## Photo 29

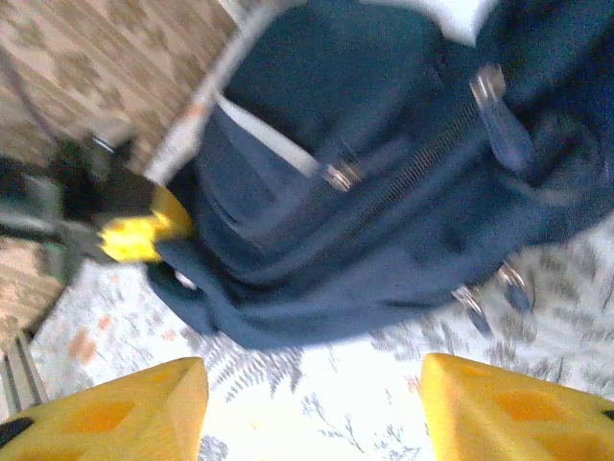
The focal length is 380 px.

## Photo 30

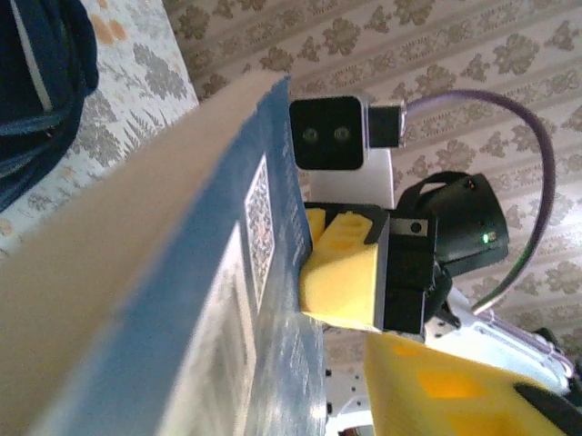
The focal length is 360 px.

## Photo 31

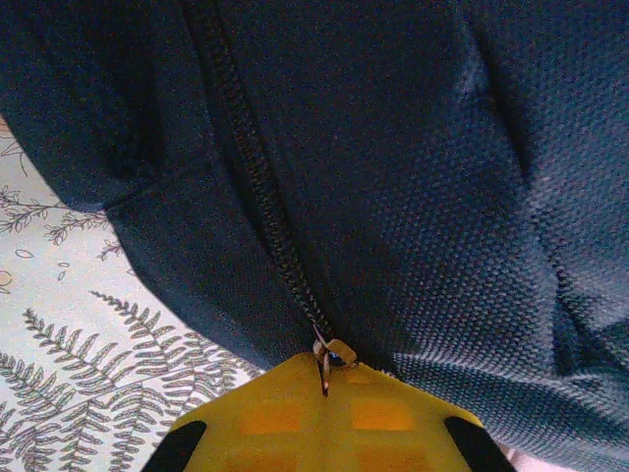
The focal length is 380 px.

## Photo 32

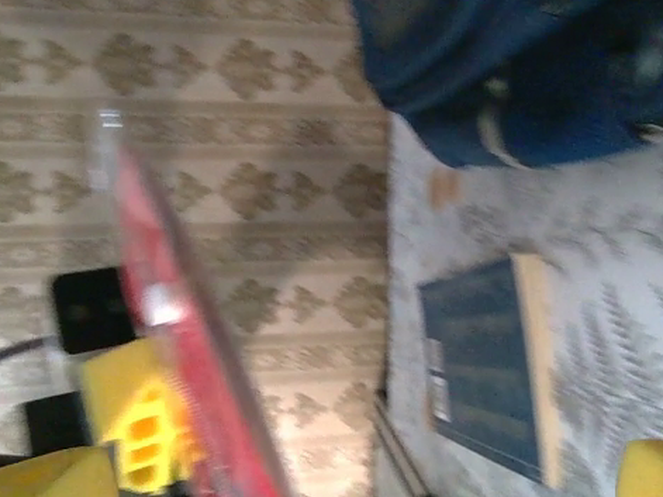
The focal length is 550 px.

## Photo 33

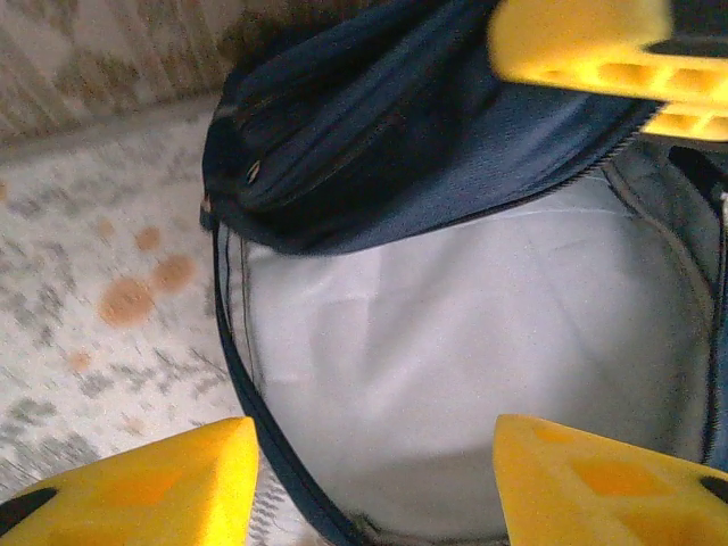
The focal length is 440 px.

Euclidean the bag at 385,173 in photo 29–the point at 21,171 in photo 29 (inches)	9.3
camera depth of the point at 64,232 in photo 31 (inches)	7.6
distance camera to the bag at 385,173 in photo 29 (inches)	7.6
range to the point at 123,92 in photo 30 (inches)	19.1
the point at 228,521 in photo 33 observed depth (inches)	3.0
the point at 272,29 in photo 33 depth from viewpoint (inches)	16.0
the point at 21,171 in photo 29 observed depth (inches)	9.7
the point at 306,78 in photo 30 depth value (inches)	27.3
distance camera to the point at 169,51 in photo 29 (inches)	27.6
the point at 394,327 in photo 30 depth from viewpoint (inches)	7.4
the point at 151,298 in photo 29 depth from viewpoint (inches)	16.8
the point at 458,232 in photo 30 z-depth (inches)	9.7
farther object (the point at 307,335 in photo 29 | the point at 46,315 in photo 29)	point at 46,315 in photo 29
